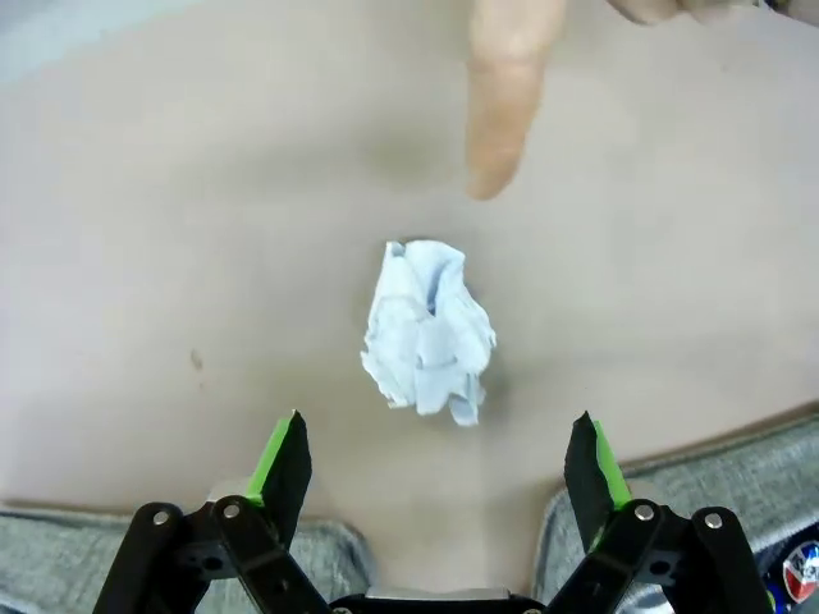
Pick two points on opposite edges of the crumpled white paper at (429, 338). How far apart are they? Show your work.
Physical size ≈ 6.2 cm
Opposite edges: (414, 405), (451, 247)
Size in the image = √((451 − 414)² + (405 − 247)²) = 162 px
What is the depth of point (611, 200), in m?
0.194
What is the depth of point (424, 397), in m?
0.161
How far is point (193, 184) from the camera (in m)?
0.187
